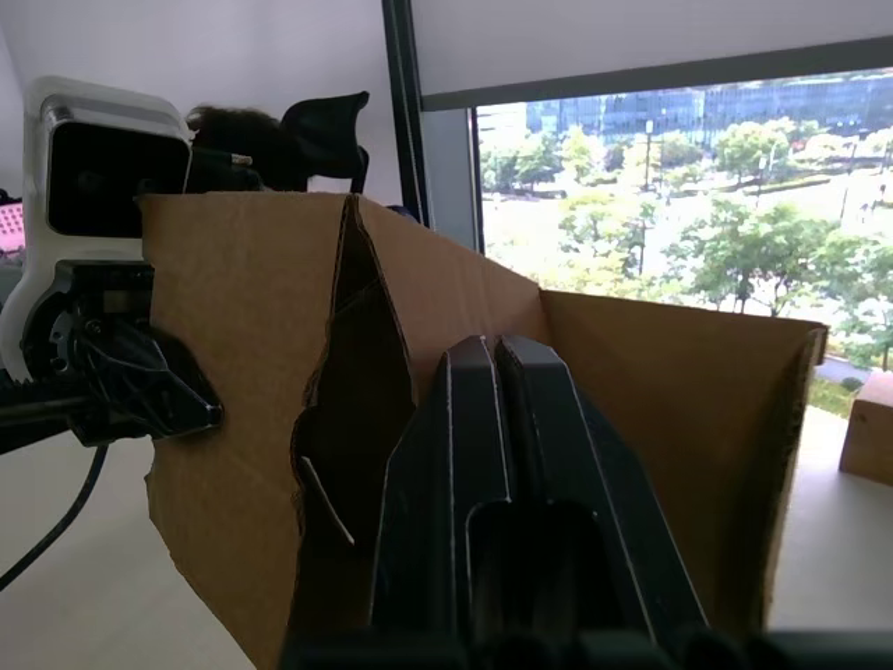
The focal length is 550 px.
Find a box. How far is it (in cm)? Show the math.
Position in the image: (867, 457)
Edge pixels: (866, 383), (866, 478)
Size in the image = 478 - 383 = 95 px
Physical size ≈ 7.5 cm
Depth = focal length × physical size / size in the image = 550 × 7.5 / 95 = 43.4 cm
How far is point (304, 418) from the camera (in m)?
0.102
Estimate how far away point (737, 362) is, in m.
0.103
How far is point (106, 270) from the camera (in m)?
0.175
